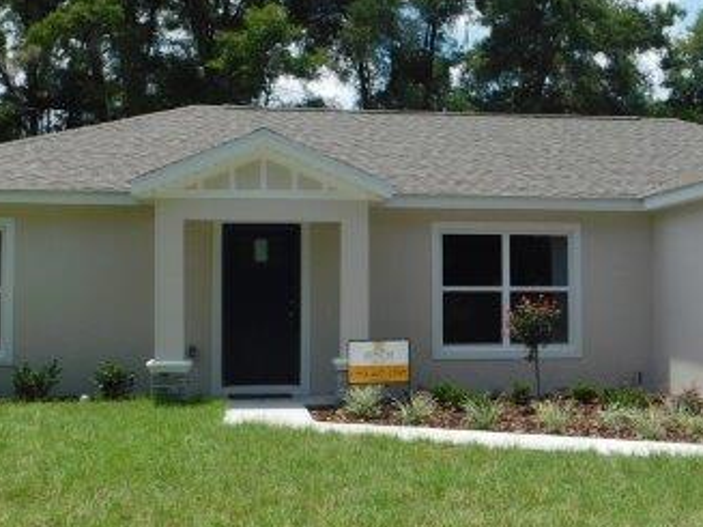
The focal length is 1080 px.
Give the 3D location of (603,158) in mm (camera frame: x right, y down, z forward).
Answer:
(3892, -1631, 16343)

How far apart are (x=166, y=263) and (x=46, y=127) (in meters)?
22.5

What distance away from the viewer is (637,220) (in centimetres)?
1467

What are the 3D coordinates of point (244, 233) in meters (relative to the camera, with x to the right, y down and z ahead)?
(-1.38, -0.40, 14.45)

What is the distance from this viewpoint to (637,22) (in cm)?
3298

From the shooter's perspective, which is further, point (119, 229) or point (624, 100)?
point (624, 100)

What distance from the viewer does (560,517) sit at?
656 cm

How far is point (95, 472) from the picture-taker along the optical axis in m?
8.14

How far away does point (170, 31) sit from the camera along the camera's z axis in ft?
114

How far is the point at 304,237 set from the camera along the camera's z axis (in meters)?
14.4

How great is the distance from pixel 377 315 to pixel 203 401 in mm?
2589

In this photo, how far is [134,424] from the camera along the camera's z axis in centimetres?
1077

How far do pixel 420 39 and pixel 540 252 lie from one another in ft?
68.3

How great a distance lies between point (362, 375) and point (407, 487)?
522cm

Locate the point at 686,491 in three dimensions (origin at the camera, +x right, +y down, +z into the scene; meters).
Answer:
(2.31, 1.57, 7.21)

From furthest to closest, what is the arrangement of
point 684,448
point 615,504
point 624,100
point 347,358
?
point 624,100 > point 347,358 > point 684,448 > point 615,504

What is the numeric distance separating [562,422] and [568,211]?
4.21 metres

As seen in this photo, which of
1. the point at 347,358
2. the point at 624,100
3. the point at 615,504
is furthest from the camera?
the point at 624,100

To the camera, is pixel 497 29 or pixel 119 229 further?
pixel 497 29

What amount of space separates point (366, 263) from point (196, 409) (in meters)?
2.76

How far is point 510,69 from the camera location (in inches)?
1314

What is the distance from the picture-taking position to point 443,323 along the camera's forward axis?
14423mm

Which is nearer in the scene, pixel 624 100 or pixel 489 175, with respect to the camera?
pixel 489 175
